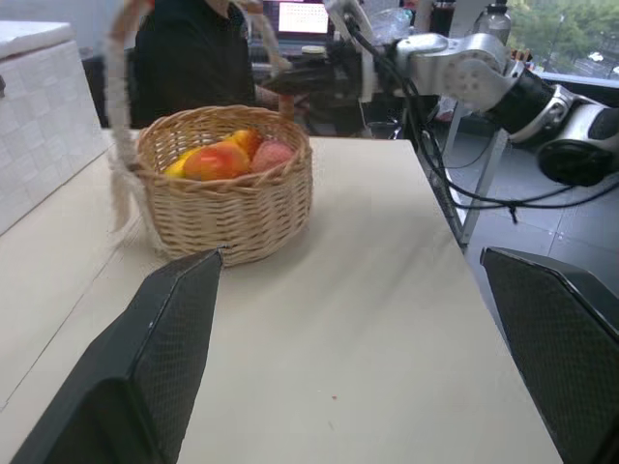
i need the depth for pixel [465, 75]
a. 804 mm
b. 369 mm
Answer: b
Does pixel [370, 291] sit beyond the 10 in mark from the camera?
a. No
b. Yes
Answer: b
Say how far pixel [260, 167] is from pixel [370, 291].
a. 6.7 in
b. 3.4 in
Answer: a
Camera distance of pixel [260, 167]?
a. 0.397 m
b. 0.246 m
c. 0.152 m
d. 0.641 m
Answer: a
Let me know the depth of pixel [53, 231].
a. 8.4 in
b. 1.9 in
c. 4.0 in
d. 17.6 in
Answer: d
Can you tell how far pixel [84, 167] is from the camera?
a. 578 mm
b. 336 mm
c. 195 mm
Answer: a
